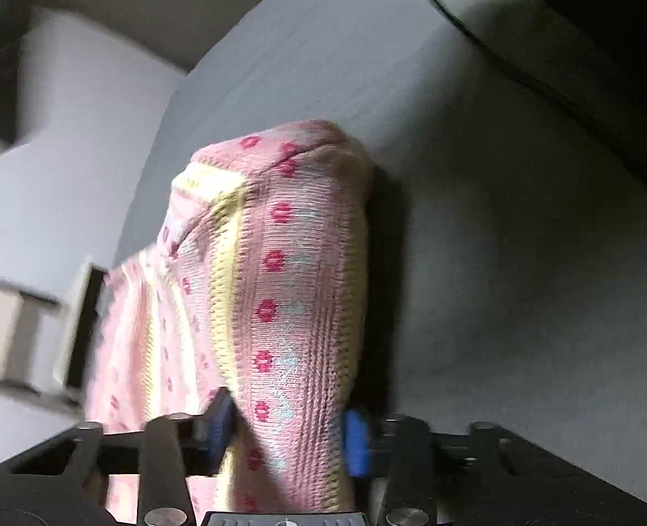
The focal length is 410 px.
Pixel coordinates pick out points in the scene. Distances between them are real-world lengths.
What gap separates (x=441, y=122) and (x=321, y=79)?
6.03 inches

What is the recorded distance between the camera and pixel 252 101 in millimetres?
413

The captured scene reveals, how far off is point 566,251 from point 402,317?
76mm

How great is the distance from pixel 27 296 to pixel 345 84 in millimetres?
1464

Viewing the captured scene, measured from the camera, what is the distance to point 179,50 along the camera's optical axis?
6.955 ft

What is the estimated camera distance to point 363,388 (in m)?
0.179

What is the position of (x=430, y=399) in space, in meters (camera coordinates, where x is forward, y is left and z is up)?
(0.155, -0.043, -0.052)

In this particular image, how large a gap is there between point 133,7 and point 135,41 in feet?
0.812

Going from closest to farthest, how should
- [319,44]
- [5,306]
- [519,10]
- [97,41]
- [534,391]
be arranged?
[534,391] < [519,10] < [319,44] < [5,306] < [97,41]

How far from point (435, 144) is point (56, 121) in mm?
2016

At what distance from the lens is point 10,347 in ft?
3.797

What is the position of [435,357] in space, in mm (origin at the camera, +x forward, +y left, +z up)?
(161, -45, -37)

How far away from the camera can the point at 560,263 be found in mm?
137

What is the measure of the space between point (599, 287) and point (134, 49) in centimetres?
261.5

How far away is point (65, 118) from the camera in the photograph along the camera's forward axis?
1657 mm

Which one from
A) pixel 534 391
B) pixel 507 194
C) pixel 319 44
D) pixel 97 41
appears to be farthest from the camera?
pixel 97 41

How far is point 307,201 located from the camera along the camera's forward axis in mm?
155

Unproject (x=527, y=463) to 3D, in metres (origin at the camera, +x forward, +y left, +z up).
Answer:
(0.073, -0.044, -0.040)

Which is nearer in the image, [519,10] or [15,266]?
[519,10]

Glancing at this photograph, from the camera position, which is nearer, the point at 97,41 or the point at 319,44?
the point at 319,44

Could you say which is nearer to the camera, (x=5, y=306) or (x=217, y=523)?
(x=217, y=523)

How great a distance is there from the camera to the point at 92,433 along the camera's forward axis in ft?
0.271

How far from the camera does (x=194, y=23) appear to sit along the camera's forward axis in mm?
1957
